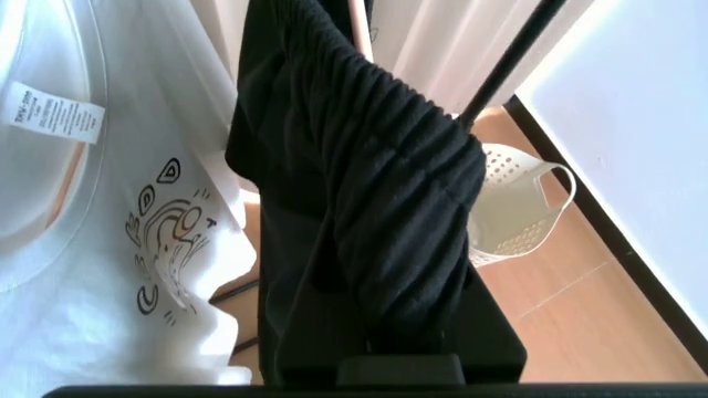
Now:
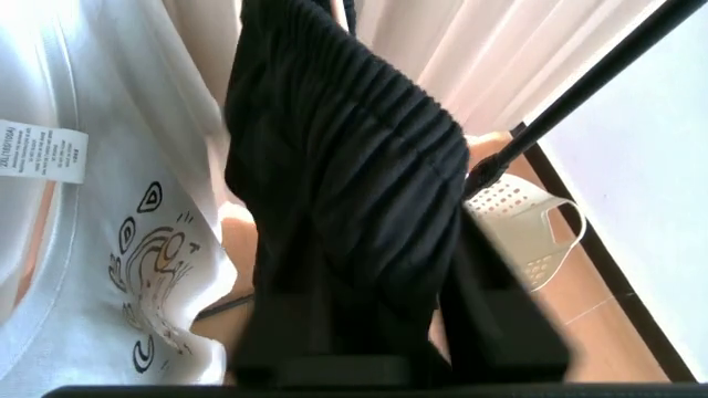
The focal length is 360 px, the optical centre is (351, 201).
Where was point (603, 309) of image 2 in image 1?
[604, 268]
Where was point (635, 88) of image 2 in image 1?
[618, 49]
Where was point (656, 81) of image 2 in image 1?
[637, 39]
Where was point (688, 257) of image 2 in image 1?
[680, 209]
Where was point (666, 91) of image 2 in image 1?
[647, 48]
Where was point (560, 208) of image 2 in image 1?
[551, 171]
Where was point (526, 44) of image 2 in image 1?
[506, 15]
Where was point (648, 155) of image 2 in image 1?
[635, 113]
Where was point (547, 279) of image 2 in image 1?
[540, 241]
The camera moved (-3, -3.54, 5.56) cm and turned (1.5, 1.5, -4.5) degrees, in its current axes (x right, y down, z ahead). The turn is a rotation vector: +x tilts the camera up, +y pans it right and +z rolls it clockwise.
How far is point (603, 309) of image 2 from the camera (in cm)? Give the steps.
Same point in image 1: (604, 268)
Lens distortion: small
Without the rotation = (604, 268) rotated by (-1.5, -1.5, 4.5) degrees = (585, 296)
Parallax in x = 585 − 603 = -18 px
Pixels from centre = 585 − 351 = 234 px
Depth = (focal length × move right − pixels from centre × move ahead) / parallax = (360 × (-3) − 234 × 5.56) / (-18) = (-1080 − 1301.04) / (-18) = -2381.04 / (-18) = 132.3 cm
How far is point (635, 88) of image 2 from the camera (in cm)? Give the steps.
Same point in image 1: (618, 49)
Lens distortion: small
Without the rotation = (618, 49) rotated by (-1.5, -1.5, 4.5) degrees = (612, 83)
Parallax in x = 612 − 635 = -23 px
Pixels from centre = 612 − 351 = 261 px
Depth = (focal length × move right − pixels from centre × move ahead) / parallax = (360 × (-3) − 261 × 5.56) / (-23) = (-1080 − 1451.16) / (-23) = -2531.16 / (-23) = 110.1 cm
